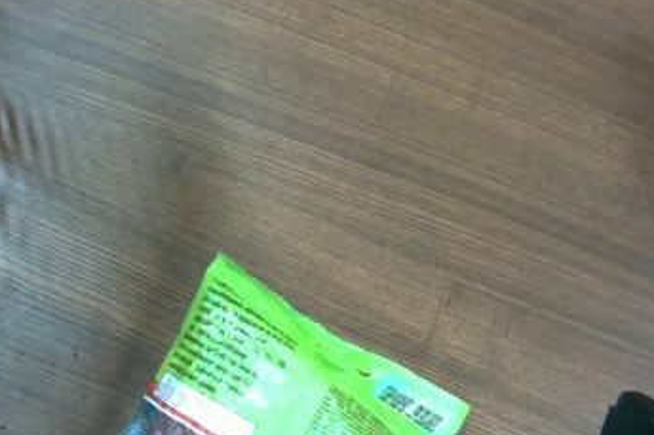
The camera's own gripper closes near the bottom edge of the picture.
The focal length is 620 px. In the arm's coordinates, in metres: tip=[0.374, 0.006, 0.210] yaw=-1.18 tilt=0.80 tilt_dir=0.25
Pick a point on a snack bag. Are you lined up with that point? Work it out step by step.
Snack bag: pixel (288, 428)
Spot straight below the gripper: (233, 425)
Error right in the image ≈ 0.024 m
Error up in the image ≈ -0.001 m
Image right, in the arm's axes = (cos(yaw), sin(yaw)) = (cos(-1.18), sin(-1.18)) = (0.381, -0.925)
Image up, in the arm's axes = (-sin(yaw), cos(yaw)) = (0.925, 0.381)
Move = error right * image right + error up * image up = 0.024 * (0.381, -0.925) + (-0.001) * (0.925, 0.381) = (0.008, -0.023) m
New position = tip + move = (0.374, 0.006) + (0.008, -0.023) = (0.382, -0.017) m
Length of the move = sqrt(0.008^2 + (-0.023)^2) = 0.024 m
Lined up (within 0.02 m)? 0.024 >= 0.02, so no
